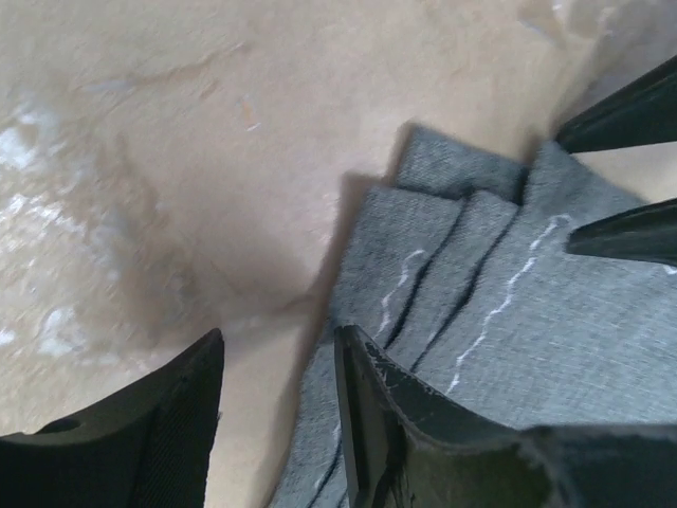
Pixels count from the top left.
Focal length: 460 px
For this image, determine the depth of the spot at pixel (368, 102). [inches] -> Approximately 5.5in.
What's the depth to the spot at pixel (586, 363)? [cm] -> Approximately 21.8cm.
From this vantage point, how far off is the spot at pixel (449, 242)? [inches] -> Approximately 6.2in.
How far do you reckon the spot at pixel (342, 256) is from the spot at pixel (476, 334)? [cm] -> Approximately 6.8cm.
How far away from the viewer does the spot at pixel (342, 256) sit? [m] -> Approximately 0.155m.
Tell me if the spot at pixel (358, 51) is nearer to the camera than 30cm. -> Yes.
